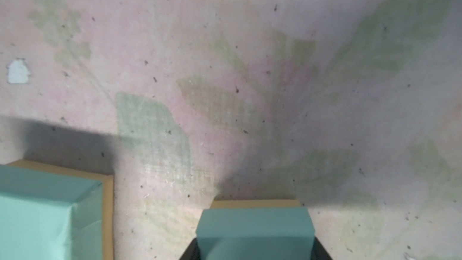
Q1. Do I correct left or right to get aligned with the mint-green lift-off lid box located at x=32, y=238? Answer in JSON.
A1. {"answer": "left"}

